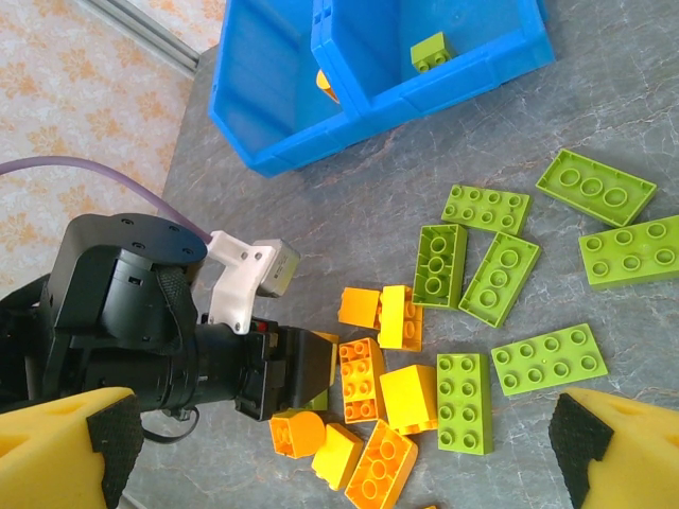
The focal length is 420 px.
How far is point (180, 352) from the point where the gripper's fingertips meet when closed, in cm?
18.5

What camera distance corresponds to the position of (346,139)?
1.317 ft

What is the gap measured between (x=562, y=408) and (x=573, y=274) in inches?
8.54

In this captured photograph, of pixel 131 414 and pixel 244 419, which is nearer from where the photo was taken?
pixel 131 414

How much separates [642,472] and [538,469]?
229 mm

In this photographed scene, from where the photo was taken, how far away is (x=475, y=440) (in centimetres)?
26.3

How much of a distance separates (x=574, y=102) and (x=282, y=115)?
12.40 inches

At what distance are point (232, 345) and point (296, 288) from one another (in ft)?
0.49

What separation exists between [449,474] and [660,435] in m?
0.26

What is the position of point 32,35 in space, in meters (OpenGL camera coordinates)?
(-0.471, 0.326, -0.623)

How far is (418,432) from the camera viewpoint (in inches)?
11.71

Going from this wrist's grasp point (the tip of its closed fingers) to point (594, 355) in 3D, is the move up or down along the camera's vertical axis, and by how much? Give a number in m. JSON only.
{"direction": "down", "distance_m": 0.028}

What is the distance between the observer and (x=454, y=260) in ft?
1.01

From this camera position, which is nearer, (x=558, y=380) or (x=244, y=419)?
(x=558, y=380)

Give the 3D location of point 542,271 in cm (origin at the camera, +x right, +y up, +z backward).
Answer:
(13.9, -1.5, -28.9)

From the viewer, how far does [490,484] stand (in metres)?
0.27

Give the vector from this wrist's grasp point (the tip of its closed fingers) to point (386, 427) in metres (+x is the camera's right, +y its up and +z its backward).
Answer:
(0.032, -0.098, -0.218)

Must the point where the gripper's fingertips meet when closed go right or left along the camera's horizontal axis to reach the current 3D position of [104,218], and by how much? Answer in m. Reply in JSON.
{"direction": "left", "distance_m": 0.129}

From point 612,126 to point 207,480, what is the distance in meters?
0.49

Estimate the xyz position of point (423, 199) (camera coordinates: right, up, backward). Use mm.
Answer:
(71, 45, -367)

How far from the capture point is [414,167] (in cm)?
38.3

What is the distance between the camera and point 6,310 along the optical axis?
0.23 metres

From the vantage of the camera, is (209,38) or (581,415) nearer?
(581,415)

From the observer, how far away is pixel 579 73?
0.31 m

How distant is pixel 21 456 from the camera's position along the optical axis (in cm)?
6.2

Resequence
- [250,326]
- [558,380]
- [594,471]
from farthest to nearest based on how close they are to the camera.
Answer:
1. [250,326]
2. [558,380]
3. [594,471]

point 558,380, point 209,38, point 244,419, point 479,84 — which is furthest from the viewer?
point 209,38
